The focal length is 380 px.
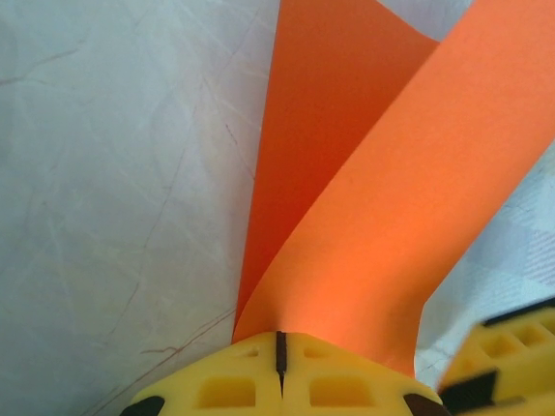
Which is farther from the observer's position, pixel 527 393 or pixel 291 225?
pixel 527 393

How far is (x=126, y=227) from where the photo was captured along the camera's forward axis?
62mm

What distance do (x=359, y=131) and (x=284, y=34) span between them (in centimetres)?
3.1

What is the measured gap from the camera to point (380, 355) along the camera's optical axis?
13.5 centimetres

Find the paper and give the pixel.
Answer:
(392, 219)

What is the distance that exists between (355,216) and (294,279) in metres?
0.025

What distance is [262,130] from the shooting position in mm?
78

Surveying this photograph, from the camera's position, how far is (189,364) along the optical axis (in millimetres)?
77

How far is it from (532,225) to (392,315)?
0.194m

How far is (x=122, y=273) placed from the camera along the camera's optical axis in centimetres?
6.3

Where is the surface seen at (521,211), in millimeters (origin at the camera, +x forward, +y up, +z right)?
(235, -2, 153)

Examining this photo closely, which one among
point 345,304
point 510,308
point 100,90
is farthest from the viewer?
point 510,308

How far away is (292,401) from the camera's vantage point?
6.0 cm

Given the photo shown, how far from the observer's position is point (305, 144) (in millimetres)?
86

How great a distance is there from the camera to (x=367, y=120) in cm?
9.6

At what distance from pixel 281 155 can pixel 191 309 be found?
0.121 ft

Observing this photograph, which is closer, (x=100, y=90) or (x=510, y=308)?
(x=100, y=90)

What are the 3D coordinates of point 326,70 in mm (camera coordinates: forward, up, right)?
(85, 31, 11)
